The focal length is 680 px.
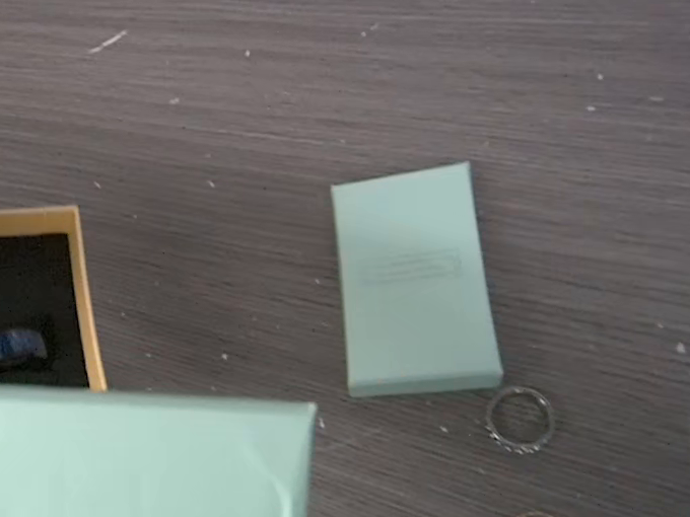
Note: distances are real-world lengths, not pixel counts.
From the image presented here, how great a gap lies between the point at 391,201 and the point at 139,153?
0.140 m

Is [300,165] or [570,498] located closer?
[570,498]

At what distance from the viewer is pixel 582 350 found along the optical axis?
287 millimetres

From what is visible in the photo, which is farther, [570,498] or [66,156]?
[66,156]

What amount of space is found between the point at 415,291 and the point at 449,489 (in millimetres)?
70

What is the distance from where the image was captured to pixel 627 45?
1.108 ft

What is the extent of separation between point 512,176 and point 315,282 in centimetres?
8.8

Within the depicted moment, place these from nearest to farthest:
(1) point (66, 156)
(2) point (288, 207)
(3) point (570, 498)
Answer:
(3) point (570, 498), (2) point (288, 207), (1) point (66, 156)

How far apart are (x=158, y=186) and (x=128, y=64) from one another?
79mm

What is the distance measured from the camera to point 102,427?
78 mm

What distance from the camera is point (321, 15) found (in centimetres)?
36.9

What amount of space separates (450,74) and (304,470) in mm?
282

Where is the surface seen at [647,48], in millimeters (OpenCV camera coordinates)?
(113, -76, 336)

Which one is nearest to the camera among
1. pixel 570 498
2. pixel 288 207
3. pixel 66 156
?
pixel 570 498

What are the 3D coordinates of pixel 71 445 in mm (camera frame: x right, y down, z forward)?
(-33, 21, 77)

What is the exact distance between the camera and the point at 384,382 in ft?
0.863

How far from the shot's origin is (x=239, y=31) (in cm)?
37.2

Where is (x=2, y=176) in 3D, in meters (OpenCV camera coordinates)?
(-0.192, -0.046, 0.357)

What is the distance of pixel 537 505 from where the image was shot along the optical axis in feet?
0.873

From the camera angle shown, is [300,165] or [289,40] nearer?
[300,165]

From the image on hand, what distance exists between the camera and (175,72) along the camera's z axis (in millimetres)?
368

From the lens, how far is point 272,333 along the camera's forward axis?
30.3 centimetres
